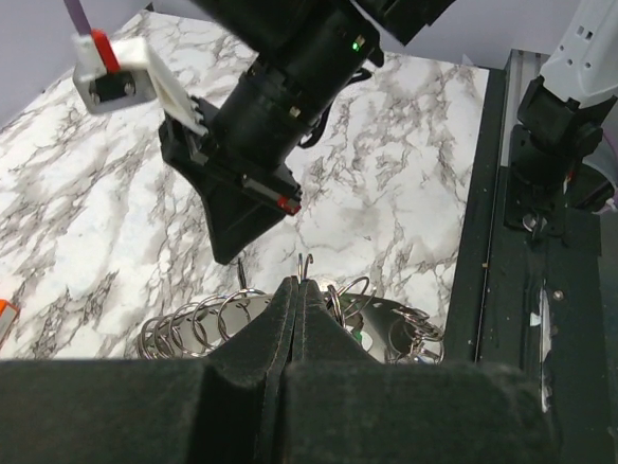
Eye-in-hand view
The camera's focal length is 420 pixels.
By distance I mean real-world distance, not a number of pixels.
point <417, 3> / point <324, 379> distance ... 24.9 centimeters
point <247, 268> z distance from camera ... 48.8 centimeters
farther one between point <195, 66> and point <417, 3> ... point <195, 66>
extra depth of point <615, 83> over point <121, 91> ... 17.8 centimeters
